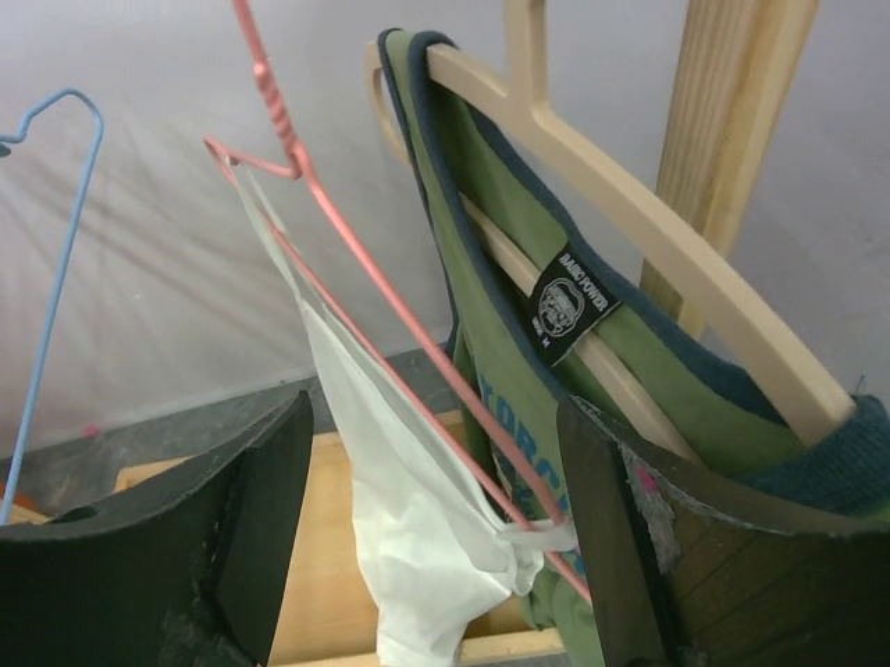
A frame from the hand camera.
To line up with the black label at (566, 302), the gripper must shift right.
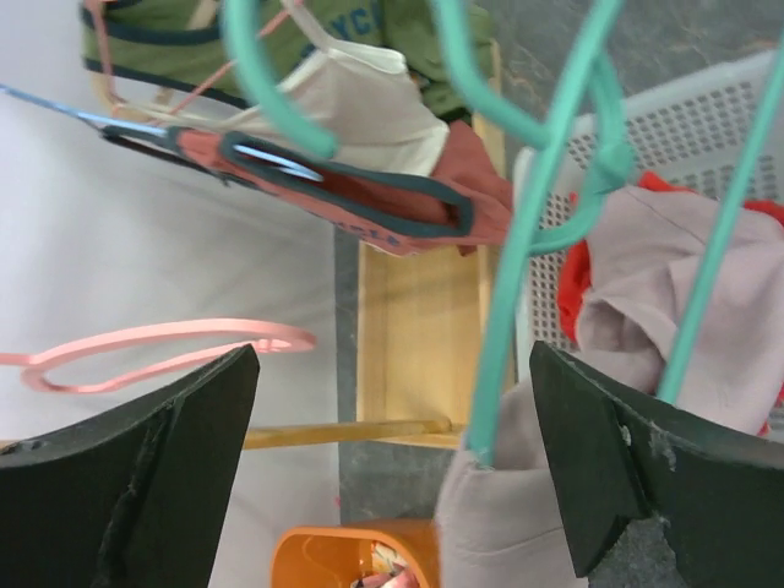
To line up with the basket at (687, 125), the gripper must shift right.
